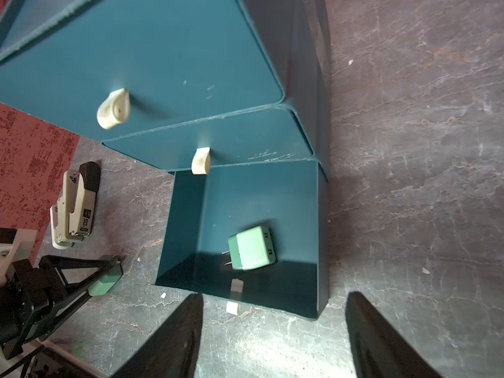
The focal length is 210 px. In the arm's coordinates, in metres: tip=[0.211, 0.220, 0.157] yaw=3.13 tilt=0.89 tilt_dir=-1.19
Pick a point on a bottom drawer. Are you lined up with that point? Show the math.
Bottom drawer: at (267, 203)
Spot straight below the gripper: (322, 286)
Error right in the picture ≈ -0.074 m
Error up in the picture ≈ 0.086 m
Picture right, in the arm's axes = (cos(yaw), sin(yaw)) = (cos(3.13), sin(3.13)) = (-1.000, 0.012)
Picture up, in the arm's axes = (-sin(yaw), cos(yaw)) = (-0.012, -1.000)
Move = error right · picture right + error up · picture up = -0.074 · (-1.000, 0.012) + 0.086 · (-0.012, -1.000) = (0.073, -0.087) m
New position = tip + move = (0.211, 0.220) + (0.073, -0.087) = (0.284, 0.133) m
Distance to move = √(0.073² + (-0.087)²) = 0.114 m
Lined up (within 0.02 m)? 0.114 ≥ 0.02, so no
